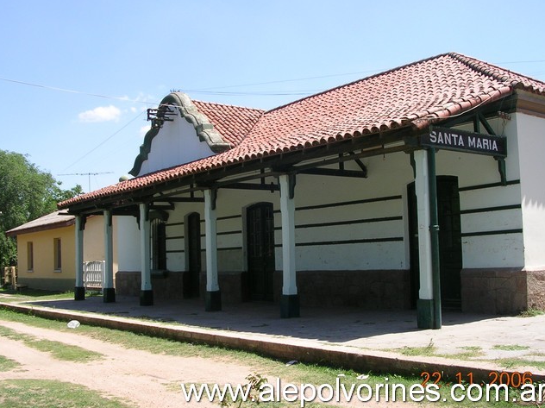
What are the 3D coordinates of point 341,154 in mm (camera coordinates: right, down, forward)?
(1229, -870, 11273)

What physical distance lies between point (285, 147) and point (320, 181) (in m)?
3.33

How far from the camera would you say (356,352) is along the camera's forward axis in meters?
7.13

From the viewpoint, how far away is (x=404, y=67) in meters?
14.9

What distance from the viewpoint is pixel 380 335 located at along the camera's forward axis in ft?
28.6

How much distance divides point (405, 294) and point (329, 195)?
111 inches

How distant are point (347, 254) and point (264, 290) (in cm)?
322

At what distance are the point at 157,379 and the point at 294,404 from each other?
2.25 metres

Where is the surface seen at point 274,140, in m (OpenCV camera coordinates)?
(0.05, -1.35, 13.50)

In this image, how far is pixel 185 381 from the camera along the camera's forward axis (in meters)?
7.31

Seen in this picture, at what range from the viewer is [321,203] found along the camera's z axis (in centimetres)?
1394

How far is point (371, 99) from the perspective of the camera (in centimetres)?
1320

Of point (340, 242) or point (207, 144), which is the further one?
point (207, 144)

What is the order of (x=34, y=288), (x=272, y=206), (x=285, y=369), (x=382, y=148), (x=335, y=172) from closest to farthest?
1. (x=285, y=369)
2. (x=382, y=148)
3. (x=335, y=172)
4. (x=272, y=206)
5. (x=34, y=288)

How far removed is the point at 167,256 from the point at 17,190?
29.8 metres

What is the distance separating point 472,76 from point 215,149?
702 centimetres

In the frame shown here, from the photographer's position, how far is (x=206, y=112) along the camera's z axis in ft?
59.6

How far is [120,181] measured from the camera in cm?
2165

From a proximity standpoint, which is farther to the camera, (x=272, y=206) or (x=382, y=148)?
(x=272, y=206)

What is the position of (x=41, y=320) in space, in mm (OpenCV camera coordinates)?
(-5571, 2811, 15378)

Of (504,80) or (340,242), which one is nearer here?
(504,80)

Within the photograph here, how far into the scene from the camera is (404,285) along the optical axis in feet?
39.6

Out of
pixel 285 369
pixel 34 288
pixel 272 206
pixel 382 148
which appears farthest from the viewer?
pixel 34 288
